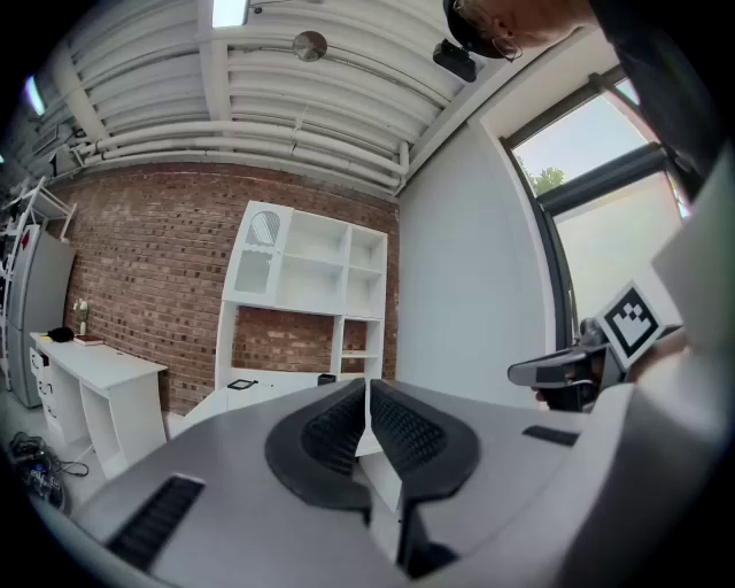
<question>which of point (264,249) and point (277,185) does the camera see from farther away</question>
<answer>point (277,185)</answer>
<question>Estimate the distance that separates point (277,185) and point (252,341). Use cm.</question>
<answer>137 cm</answer>
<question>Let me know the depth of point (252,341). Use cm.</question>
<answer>110 cm</answer>
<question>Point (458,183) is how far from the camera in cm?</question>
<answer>106 cm</answer>
